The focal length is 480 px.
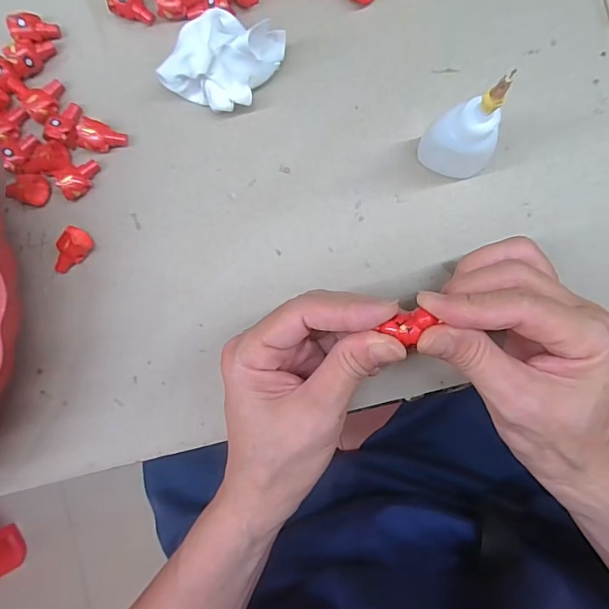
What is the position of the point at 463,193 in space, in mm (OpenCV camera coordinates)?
(89, -62, 267)

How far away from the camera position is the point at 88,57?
11.25 inches

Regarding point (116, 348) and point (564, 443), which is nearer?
point (564, 443)

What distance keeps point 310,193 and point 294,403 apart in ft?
0.402

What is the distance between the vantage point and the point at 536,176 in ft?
0.864

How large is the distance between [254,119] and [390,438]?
307 mm

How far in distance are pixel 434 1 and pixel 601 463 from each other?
256mm

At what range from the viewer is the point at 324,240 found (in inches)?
10.61

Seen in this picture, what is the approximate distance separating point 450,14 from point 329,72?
0.074 m

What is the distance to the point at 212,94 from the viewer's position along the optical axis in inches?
10.41

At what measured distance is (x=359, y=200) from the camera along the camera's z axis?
0.883 ft

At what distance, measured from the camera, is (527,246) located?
22.8 cm

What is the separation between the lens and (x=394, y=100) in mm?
269

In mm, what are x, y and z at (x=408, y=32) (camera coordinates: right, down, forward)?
(58, -153, 269)

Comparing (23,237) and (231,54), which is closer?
(231,54)

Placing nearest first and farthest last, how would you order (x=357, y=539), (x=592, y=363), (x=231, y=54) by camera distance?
(x=592, y=363) → (x=231, y=54) → (x=357, y=539)

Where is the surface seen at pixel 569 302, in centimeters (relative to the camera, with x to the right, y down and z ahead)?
(11.5, -0.1, 20.5)

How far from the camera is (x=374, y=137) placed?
0.882 feet

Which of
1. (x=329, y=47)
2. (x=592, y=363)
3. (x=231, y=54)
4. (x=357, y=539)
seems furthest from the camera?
(x=357, y=539)

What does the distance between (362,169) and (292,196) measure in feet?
0.139

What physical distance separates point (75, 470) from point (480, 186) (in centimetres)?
28.1

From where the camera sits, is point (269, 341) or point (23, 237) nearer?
point (269, 341)

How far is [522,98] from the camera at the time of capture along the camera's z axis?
265 mm
